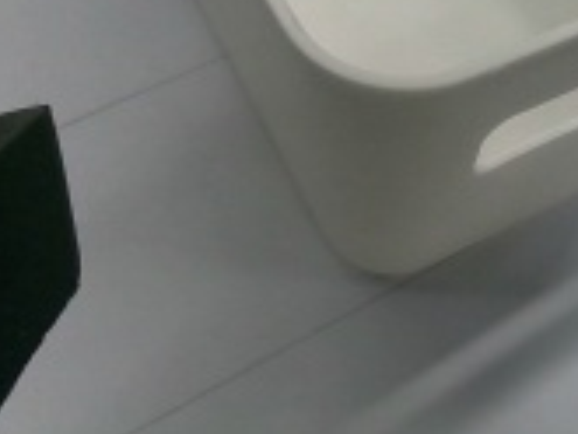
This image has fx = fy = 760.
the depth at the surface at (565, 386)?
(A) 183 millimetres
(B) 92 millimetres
A
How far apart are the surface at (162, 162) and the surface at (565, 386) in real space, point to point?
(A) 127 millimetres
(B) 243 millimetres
A
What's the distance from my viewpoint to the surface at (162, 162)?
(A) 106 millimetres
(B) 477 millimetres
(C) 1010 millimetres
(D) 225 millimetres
D
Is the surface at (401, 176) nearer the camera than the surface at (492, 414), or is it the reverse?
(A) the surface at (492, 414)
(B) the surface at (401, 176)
B
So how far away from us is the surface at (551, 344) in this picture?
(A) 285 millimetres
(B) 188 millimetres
B
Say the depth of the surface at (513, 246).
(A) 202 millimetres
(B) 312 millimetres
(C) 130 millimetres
A
